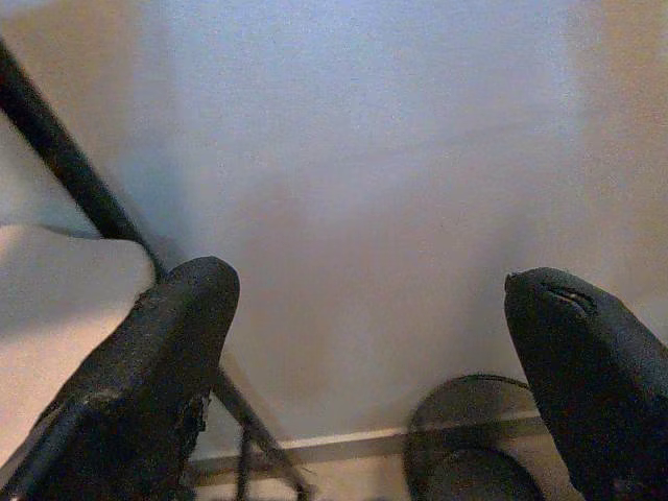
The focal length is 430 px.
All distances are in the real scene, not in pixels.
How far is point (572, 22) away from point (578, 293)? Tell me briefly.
Straight-line distance, point (572, 22) to point (578, 293): 32cm.
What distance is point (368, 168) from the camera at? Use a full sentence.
In this image, the depth of point (368, 168) is roughly 39cm.
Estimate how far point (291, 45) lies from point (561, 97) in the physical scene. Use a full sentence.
Point (561, 97) and point (291, 45) are 23cm apart.
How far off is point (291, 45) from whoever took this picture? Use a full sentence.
The camera's distance to point (291, 45) comes out to 31cm.
